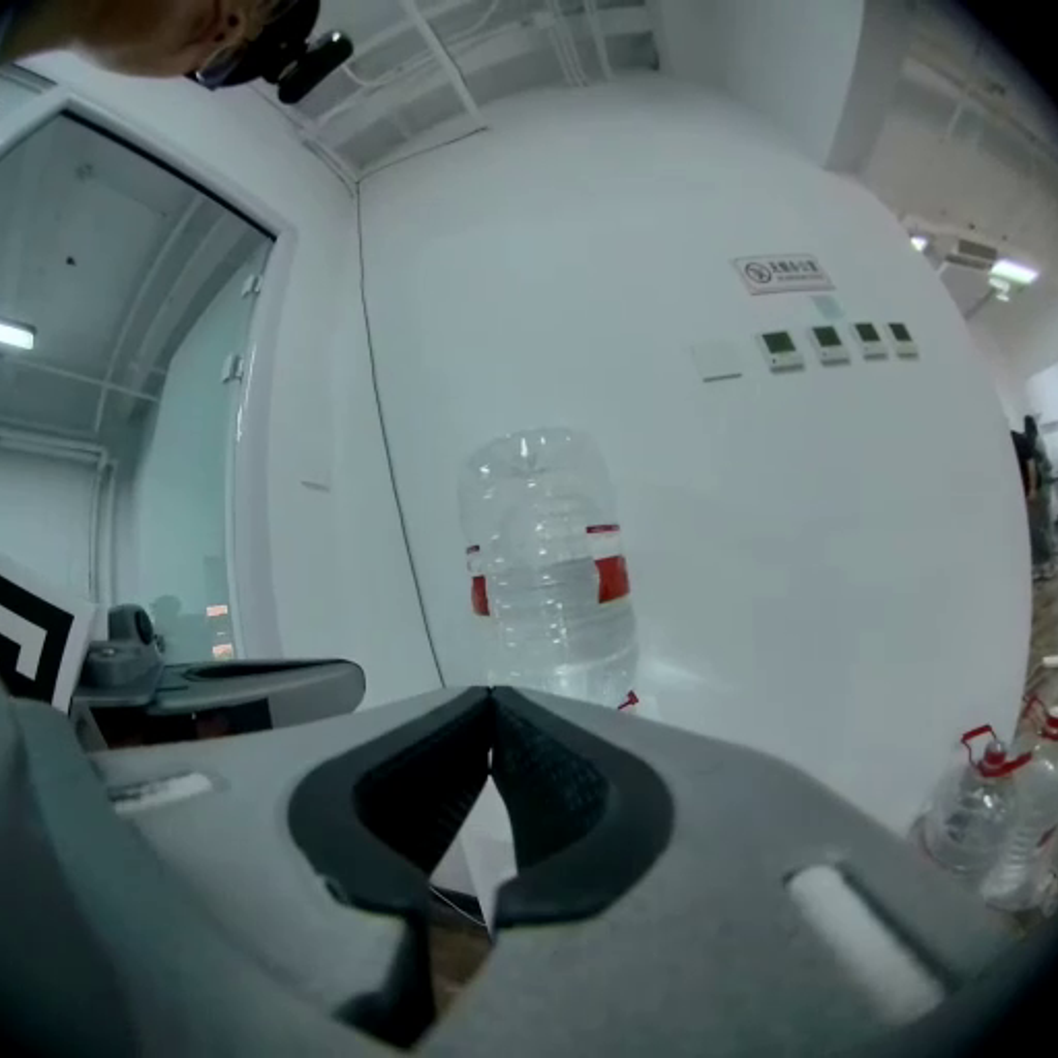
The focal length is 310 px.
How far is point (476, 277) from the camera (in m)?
0.747
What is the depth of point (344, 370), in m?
0.898
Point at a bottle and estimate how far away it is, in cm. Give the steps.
Pixel: (536, 490)
Edge pixels: (473, 583), (624, 561)
Span in the image = sqrt((624 - 473)^2 + (583 - 561)^2) = 153 px
Real span ≈ 22.0 cm
Depth = focal length * real span / span in the image = 310 * 22.0 / 153 = 44.6 cm
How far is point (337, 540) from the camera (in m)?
0.850
